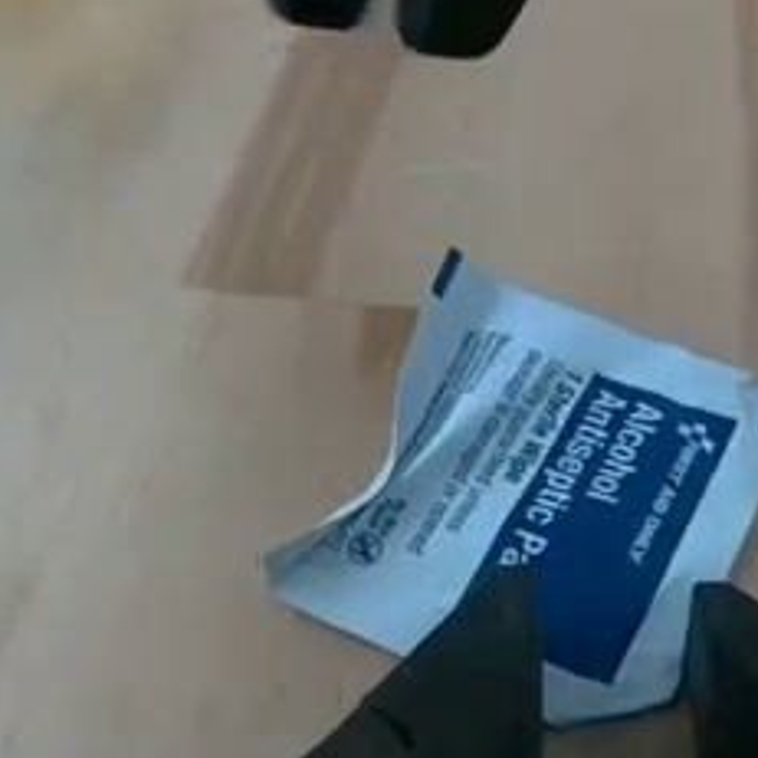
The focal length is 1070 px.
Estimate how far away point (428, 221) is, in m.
0.13
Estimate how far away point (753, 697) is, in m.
0.08
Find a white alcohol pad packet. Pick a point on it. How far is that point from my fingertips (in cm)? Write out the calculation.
Where the fingertips would meet: pixel (630, 627), depth ≈ 11.0 cm
White alcohol pad packet: pixel (582, 438), depth ≈ 11.0 cm
Ahead = object depth - fingertip depth = 11.0 - 11.0 = 0.0 cm
Right of the fingertips ≈ -0.5 cm
Down from the fingertips ≈ -1.9 cm
Total distance = sqrt(ahead^2 + right^2 + down^2) = sqrt(0.0^2 + (-0.5)^2 + (-1.9)^2) = 2.0 cm
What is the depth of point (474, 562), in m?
0.10
